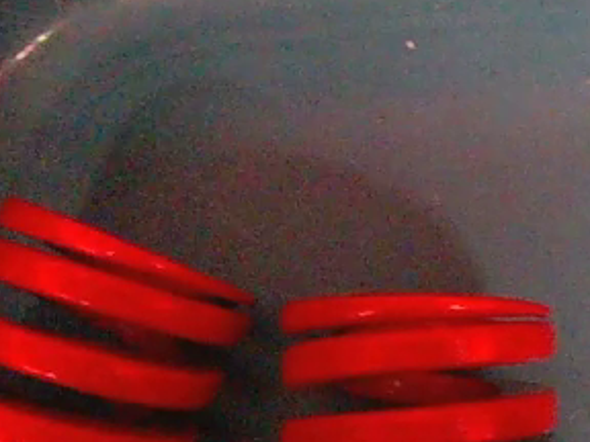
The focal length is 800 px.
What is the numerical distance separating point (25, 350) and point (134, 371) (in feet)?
0.033

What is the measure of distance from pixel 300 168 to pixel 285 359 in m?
0.034

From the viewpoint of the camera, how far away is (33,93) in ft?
0.372

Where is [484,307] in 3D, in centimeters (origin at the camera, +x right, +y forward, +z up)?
(1.9, 7.8, -0.9)

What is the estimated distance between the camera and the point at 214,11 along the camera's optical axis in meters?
0.112

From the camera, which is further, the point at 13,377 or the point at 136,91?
the point at 136,91

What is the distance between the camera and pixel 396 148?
0.345ft

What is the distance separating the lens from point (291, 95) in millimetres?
109

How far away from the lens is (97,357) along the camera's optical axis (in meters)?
0.080

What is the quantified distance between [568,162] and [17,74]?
0.074m

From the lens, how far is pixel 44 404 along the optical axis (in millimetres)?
83

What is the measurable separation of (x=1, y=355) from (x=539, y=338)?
0.052 meters

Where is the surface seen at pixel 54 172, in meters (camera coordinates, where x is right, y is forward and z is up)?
(-0.031, 0.112, 0.006)

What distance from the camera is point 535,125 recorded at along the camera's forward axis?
0.102m

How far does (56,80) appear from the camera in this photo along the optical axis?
0.113 metres

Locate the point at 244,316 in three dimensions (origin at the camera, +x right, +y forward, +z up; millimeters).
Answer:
(-5, 90, -11)

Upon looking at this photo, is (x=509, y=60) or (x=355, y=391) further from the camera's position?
(x=509, y=60)

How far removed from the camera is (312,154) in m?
0.107

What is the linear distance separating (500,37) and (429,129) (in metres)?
0.016

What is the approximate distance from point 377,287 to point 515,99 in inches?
1.22
